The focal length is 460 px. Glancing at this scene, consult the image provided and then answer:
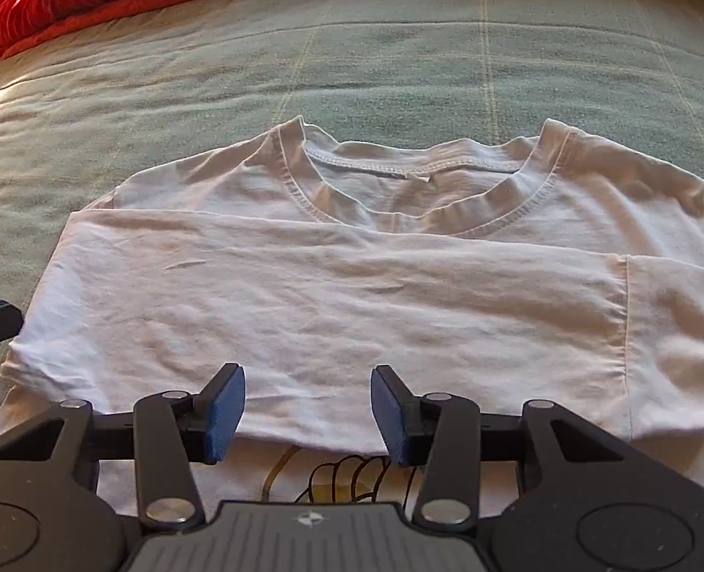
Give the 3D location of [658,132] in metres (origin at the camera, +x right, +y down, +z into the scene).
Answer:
(0.211, -0.100, 0.254)

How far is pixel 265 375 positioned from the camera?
218 mm

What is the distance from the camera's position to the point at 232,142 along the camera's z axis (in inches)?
13.14

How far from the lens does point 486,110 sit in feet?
0.96

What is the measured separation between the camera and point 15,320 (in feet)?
0.68

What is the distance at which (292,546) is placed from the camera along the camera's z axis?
0.168 ft

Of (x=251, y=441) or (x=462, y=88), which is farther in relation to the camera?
(x=462, y=88)

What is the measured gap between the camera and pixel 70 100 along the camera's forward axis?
456 mm

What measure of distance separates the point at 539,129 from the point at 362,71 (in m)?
0.15

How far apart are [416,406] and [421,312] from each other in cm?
11.9

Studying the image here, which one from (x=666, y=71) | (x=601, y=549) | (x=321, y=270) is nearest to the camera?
(x=601, y=549)

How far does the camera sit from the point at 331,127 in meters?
0.32

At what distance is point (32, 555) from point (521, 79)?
365 mm

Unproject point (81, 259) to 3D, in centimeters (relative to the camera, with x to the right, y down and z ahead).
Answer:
(-19.2, -1.8, 29.2)

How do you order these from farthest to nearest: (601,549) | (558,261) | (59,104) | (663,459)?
1. (59,104)
2. (558,261)
3. (663,459)
4. (601,549)

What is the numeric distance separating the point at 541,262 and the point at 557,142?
0.295 ft

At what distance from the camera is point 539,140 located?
26.1 cm

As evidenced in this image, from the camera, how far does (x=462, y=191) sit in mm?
254

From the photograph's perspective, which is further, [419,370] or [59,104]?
[59,104]

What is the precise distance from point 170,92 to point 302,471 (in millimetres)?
376

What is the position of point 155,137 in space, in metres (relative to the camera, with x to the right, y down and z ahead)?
(-0.170, -0.130, 0.365)

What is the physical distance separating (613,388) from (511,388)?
0.154ft

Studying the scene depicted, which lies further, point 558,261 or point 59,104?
point 59,104
